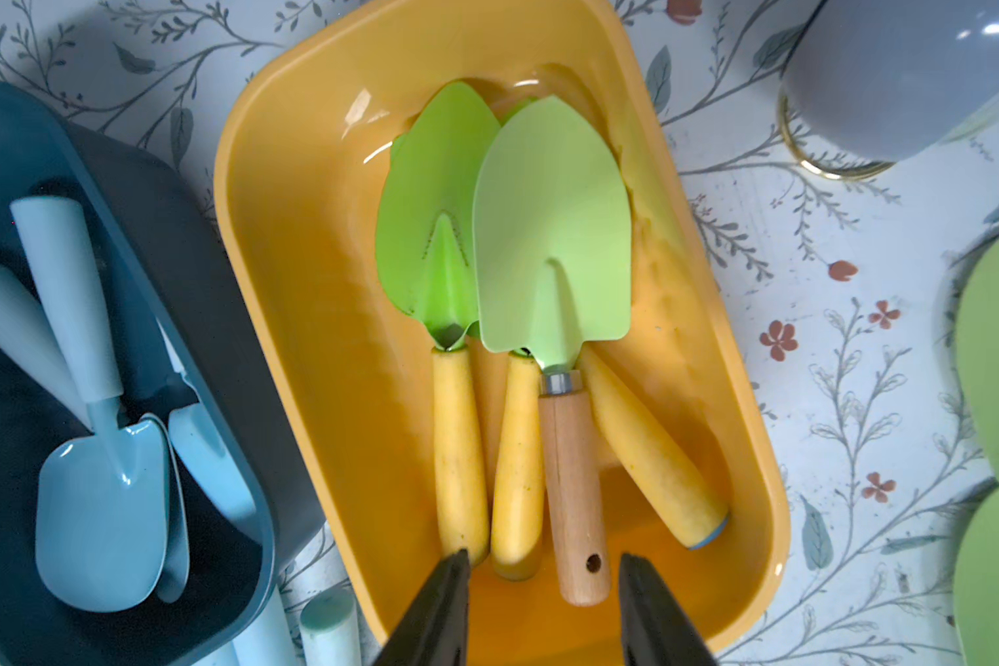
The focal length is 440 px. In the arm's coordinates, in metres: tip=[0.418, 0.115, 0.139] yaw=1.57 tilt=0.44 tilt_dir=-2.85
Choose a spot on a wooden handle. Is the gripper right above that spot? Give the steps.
Wooden handle: at (573, 486)
Where the gripper would land: (579, 454)
Error right in the image ≈ -0.002 m
Error up in the image ≈ -0.012 m
Image right, in the arm's axes = (cos(yaw), sin(yaw)) = (cos(1.57), sin(1.57)) = (0.001, 1.000)
Image up, in the arm's axes = (-sin(yaw), cos(yaw)) = (-1.000, 0.001)
Move = error right · image right + error up · image up = -0.002 · (0.001, 1.000) + (-0.012) · (-1.000, 0.001) = (0.012, -0.002) m
Target = tip + move = (0.418, 0.115) + (0.012, -0.002) = (0.430, 0.113) m
Length of the move = √(0.012² + (-0.002)²) = 0.012 m
Lined up (within 0.02 m)? 0.012 < 0.02, so yes
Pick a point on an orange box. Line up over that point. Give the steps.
Orange box: at (503, 21)
Where the gripper would land: (579, 454)
Error right in the image ≈ -0.031 m
Error up in the image ≈ 0.159 m
Image right, in the arm's axes = (cos(yaw), sin(yaw)) = (cos(1.57), sin(1.57)) = (0.001, 1.000)
Image up, in the arm's axes = (-sin(yaw), cos(yaw)) = (-1.000, 0.001)
Move = error right · image right + error up · image up = -0.031 · (0.001, 1.000) + 0.159 · (-1.000, 0.001) = (-0.159, -0.031) m
Target = tip + move = (0.418, 0.115) + (-0.159, -0.031) = (0.259, 0.084) m
Length of the move = √((-0.159)² + (-0.031)²) = 0.162 m
Lined up to begin with (within 0.02 m)? 0.162 ≥ 0.02, so no
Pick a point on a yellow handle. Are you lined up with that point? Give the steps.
Yellow handle: at (459, 456)
Where the gripper would land: (579, 454)
Error right in the image ≈ -0.055 m
Error up in the image ≈ -0.008 m
Image right, in the arm's axes = (cos(yaw), sin(yaw)) = (cos(1.57), sin(1.57)) = (0.001, 1.000)
Image up, in the arm's axes = (-sin(yaw), cos(yaw)) = (-1.000, 0.001)
Move = error right · image right + error up · image up = -0.055 · (0.001, 1.000) + (-0.008) · (-1.000, 0.001) = (0.008, -0.055) m
Target = tip + move = (0.418, 0.115) + (0.008, -0.055) = (0.426, 0.060) m
Length of the move = √(0.008² + (-0.055)²) = 0.056 m
Lined up (within 0.02 m)? 0.056 ≥ 0.02, so no
